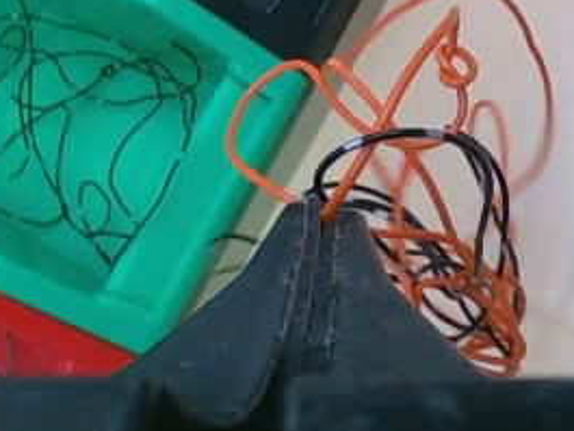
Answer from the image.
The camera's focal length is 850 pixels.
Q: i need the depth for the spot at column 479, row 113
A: The z-distance from the camera to the spot at column 479, row 113 is 0.322 m.
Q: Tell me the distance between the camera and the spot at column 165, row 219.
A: The spot at column 165, row 219 sits 0.312 m from the camera.
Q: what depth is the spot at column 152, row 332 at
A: The distance between the lens and the spot at column 152, row 332 is 0.314 m.
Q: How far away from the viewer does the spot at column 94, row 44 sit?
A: The camera depth at the spot at column 94, row 44 is 0.401 m.
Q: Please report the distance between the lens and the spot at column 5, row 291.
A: Relative to the camera, the spot at column 5, row 291 sits at a depth of 0.294 m.
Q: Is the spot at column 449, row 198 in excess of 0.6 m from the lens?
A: No.
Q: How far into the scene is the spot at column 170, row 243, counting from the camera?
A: The spot at column 170, row 243 lies at roughly 0.313 m from the camera.
